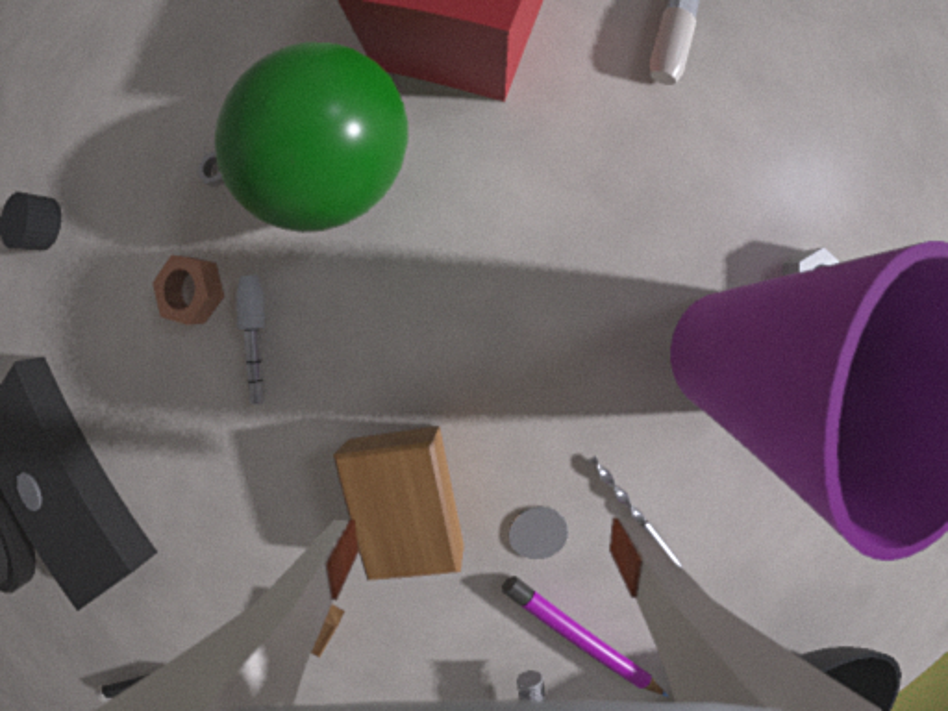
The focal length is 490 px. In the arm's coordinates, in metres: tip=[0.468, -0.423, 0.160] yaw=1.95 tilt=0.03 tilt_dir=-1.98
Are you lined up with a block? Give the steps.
Block: at (400, 504)
Spot straight below the gripper: (486, 459)
Error right in the picture: about -0.029 m
Error up in the picture: about -0.009 m
Picture right, in the arm's axes = (cos(yaw), sin(yaw)) = (cos(1.95), sin(1.95)) = (-0.370, 0.929)
Picture up, in the arm's axes = (-sin(yaw), cos(yaw)) = (-0.929, -0.370)
Move = error right * picture right + error up * picture up = -0.029 * (-0.370, 0.929) + (-0.009) * (-0.929, -0.370) = (0.019, -0.024) m
Target = tip + move = (0.468, -0.423) + (0.019, -0.024) = (0.487, -0.447) m
Length of the move = sqrt(0.019^2 + (-0.024)^2) = 0.031 m
Lined up (within 0.02 m)? 0.031 >= 0.02, so no
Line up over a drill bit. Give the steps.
Drill bit: at (634, 510)
Spot straight below the gripper: (486, 459)
Error right in the picture: about 0.058 m
Error up in the picture: about -0.021 m
Picture right, in the arm's axes = (cos(yaw), sin(yaw)) = (cos(1.95), sin(1.95)) = (-0.370, 0.929)
Picture up, in the arm's axes = (-sin(yaw), cos(yaw)) = (-0.929, -0.370)
Move = error right * picture right + error up * picture up = 0.058 * (-0.370, 0.929) + (-0.021) * (-0.929, -0.370) = (-0.002, 0.062) m
Target = tip + move = (0.468, -0.423) + (-0.002, 0.062) = (0.466, -0.361) m
Length of the move = sqrt((-0.002)^2 + 0.062^2) = 0.062 m
Lined up to begin with (within 0.02 m)? 0.062 >= 0.02, so no
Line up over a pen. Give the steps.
Pen: at (578, 634)
Spot straight below the gripper: (486, 459)
Error right in the picture: about 0.040 m
Error up in the picture: about -0.078 m
Picture right, in the arm's axes = (cos(yaw), sin(yaw)) = (cos(1.95), sin(1.95)) = (-0.370, 0.929)
Picture up, in the arm's axes = (-sin(yaw), cos(yaw)) = (-0.929, -0.370)
Move = error right * picture right + error up * picture up = 0.040 * (-0.370, 0.929) + (-0.078) * (-0.929, -0.370) = (0.058, 0.066) m
Target = tip + move = (0.468, -0.423) + (0.058, 0.066) = (0.526, -0.357) m
Length of the move = sqrt(0.058^2 + 0.066^2) = 0.088 m
Lined up to begin with (within 0.02 m)? 0.088 >= 0.02, so no
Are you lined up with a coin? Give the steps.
Coin: at (537, 532)
Spot straight below the gripper: (486, 459)
Error right in the picture: about 0.020 m
Error up in the picture: about -0.030 m
Picture right, in the arm's axes = (cos(yaw), sin(yaw)) = (cos(1.95), sin(1.95)) = (-0.370, 0.929)
Picture up, in the arm's axes = (-sin(yaw), cos(yaw)) = (-0.929, -0.370)
Move = error right * picture right + error up * picture up = 0.020 * (-0.370, 0.929) + (-0.030) * (-0.929, -0.370) = (0.020, 0.030) m
Target = tip + move = (0.468, -0.423) + (0.020, 0.030) = (0.488, -0.393) m
Length of the move = sqrt(0.020^2 + 0.030^2) = 0.036 m
Lined up (within 0.02 m)? 0.036 >= 0.02, so no
